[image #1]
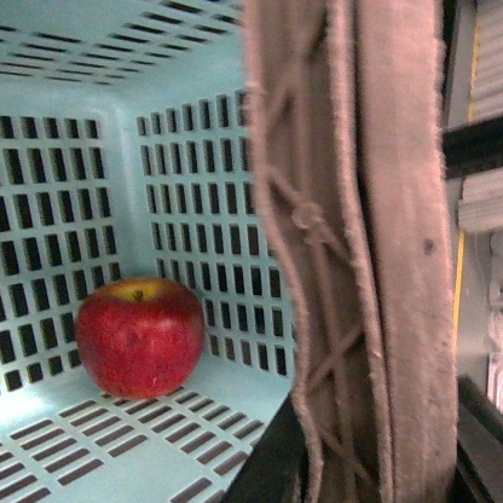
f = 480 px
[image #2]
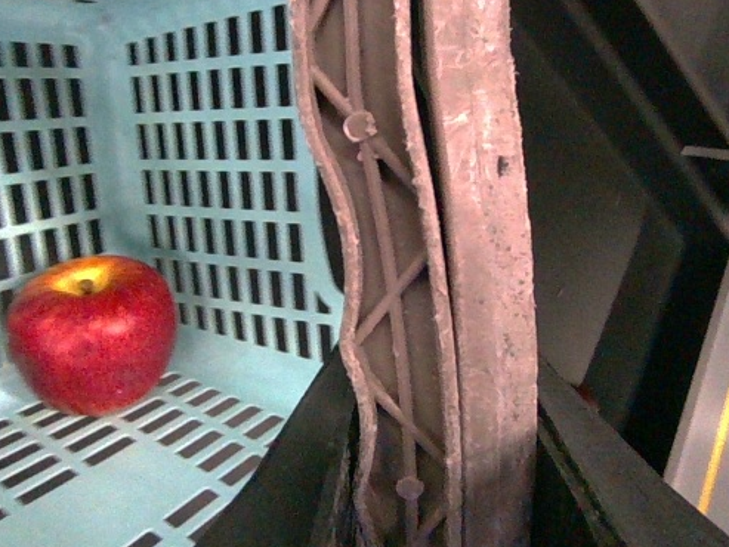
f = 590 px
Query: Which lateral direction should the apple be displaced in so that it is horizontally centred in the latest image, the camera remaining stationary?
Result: right
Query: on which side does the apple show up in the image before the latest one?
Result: left
